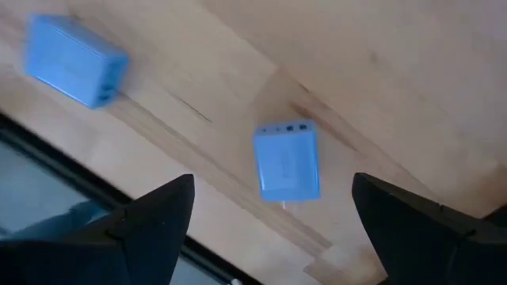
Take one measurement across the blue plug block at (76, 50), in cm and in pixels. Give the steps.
Actual size ≈ 4.9 cm
Opposite edges: (56, 88), (88, 30)
Size in pixels = √((88 − 56)² + (88 − 30)²) = 66 px
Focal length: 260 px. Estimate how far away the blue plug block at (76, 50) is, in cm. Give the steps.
Distance = focal length × actual size ÷ size in pixels = 260 × 4.9 ÷ 66 = 19.3 cm
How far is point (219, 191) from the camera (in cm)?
23.8
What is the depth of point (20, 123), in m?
0.240
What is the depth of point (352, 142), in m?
0.202
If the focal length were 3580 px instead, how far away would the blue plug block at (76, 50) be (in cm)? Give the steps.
Distance = focal length × actual size ÷ size in pixels = 3580 × 4.9 ÷ 66 = 265.8 cm
